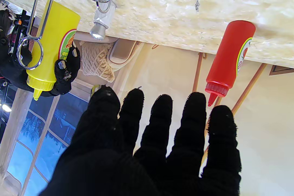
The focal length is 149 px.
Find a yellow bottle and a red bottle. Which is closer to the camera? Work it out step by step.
Yellow bottle: at (51, 46), depth ≈ 21.8 cm
Red bottle: at (227, 60), depth ≈ 26.3 cm
Comparison: 21.8 < 26.3
Closer: yellow bottle
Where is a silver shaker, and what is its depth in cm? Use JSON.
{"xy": [102, 20], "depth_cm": 33.9}
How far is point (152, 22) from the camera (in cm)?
38.2
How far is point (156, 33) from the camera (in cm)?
43.8
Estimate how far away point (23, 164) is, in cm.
74.4
